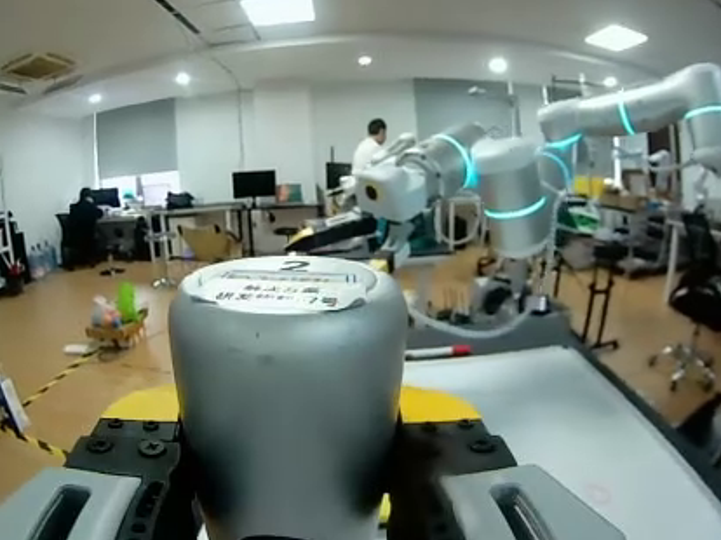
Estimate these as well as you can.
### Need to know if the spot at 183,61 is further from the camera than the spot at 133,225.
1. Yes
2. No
2.

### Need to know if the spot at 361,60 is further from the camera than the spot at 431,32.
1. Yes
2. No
1.

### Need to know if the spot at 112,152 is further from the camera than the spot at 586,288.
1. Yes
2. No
1.

